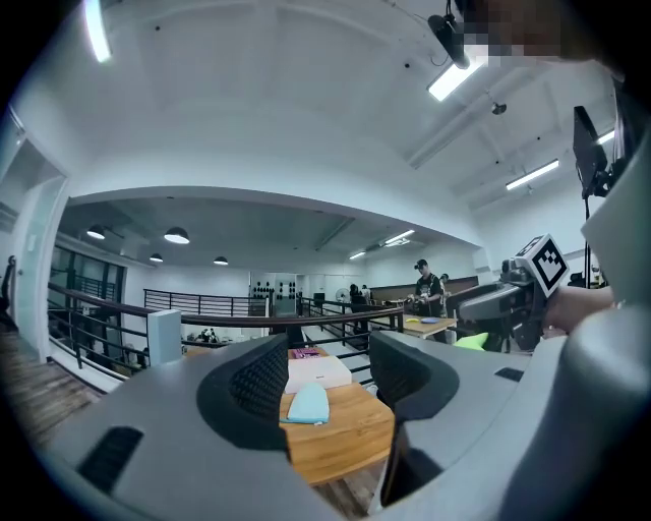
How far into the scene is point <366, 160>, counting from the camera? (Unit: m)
2.04 m
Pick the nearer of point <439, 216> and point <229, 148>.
point <229, 148>
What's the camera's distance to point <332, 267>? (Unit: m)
6.70 m
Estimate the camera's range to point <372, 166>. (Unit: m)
2.05 m
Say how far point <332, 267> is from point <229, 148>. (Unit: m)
5.76 m
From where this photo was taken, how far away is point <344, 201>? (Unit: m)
1.67 m
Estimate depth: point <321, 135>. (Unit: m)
1.82 m
